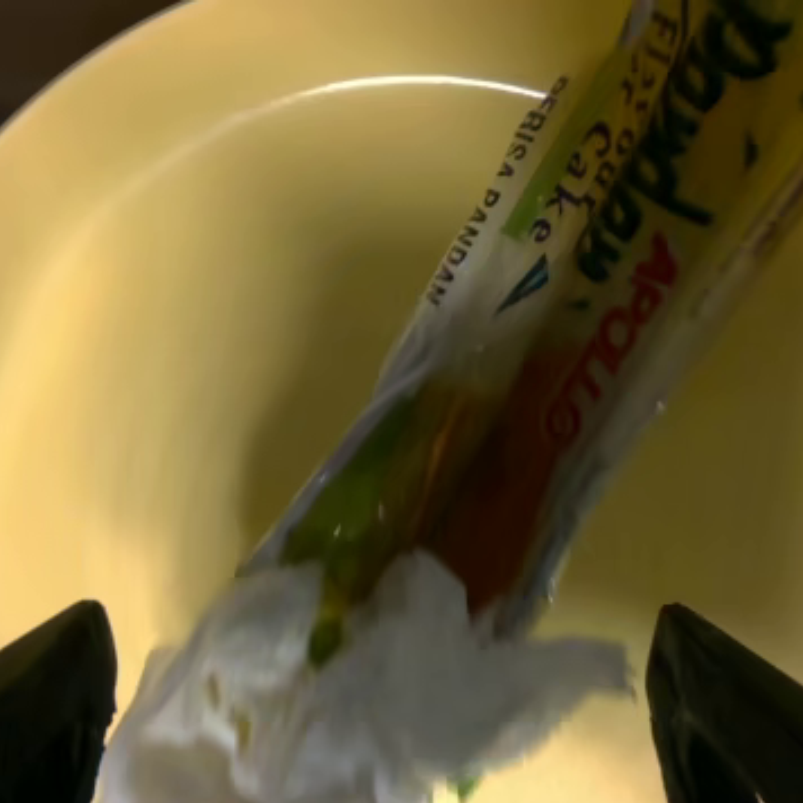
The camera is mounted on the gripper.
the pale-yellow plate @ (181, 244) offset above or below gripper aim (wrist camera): Up 42 millimeters
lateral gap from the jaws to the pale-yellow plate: Left 34 millimeters
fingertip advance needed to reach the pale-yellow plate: 59 millimeters
